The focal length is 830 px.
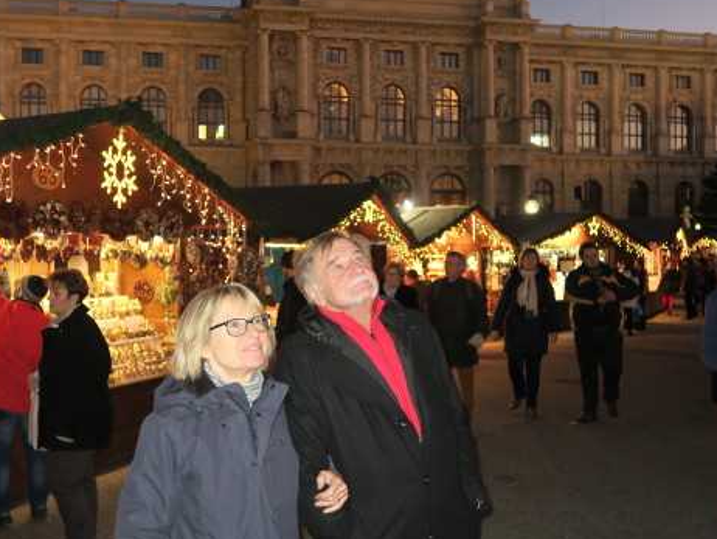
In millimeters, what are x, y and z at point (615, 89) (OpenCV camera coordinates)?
(14741, -10343, 48130)

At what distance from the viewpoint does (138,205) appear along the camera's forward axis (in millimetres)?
9002

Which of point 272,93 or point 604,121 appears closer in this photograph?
point 272,93

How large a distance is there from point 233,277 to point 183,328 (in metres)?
7.69

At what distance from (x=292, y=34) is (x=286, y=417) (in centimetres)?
3991

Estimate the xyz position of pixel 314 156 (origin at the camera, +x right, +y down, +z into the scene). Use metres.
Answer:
(-2.20, -5.61, 40.99)

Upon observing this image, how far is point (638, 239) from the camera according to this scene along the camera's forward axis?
22003 mm

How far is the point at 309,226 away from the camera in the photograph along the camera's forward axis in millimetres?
14743

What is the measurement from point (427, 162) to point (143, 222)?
34800mm

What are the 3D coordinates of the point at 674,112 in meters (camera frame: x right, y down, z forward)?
(18.74, -9.31, 49.85)

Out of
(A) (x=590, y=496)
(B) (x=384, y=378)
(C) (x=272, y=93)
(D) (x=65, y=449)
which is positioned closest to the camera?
(B) (x=384, y=378)

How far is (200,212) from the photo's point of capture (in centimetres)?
965

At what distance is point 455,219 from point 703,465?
12119mm

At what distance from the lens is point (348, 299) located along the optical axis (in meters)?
2.77

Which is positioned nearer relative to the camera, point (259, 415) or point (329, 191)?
point (259, 415)

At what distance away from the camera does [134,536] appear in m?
2.19

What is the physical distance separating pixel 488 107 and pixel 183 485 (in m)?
41.8

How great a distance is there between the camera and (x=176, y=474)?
2.29 metres

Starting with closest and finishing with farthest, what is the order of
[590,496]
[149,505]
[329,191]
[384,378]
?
[149,505]
[384,378]
[590,496]
[329,191]

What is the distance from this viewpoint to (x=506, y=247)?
19.8 meters

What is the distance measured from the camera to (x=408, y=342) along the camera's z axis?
283 cm

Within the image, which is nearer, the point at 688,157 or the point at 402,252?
the point at 402,252

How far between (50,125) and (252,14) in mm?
35714
